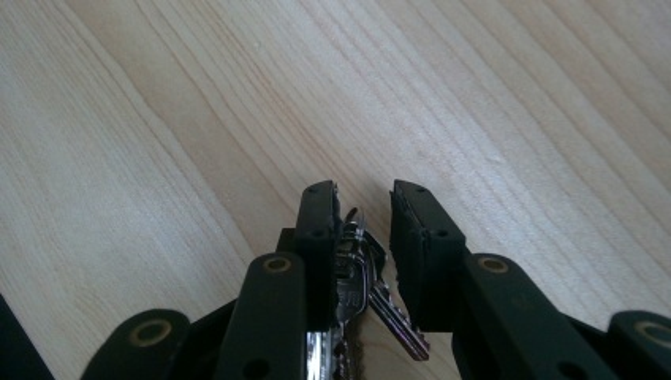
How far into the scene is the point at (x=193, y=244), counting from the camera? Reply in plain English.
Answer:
I'd say 12.4 cm.
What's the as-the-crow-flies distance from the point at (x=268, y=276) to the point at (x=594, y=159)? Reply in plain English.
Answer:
Around 11.3 cm, point to point.
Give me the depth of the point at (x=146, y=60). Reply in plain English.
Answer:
The depth is 12.9 cm.
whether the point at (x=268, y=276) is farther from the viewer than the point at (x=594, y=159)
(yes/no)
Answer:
No
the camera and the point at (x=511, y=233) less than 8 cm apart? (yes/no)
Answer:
No
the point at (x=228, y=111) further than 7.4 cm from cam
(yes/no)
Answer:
Yes
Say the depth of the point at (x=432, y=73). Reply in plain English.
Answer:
Depth: 11.9 cm.
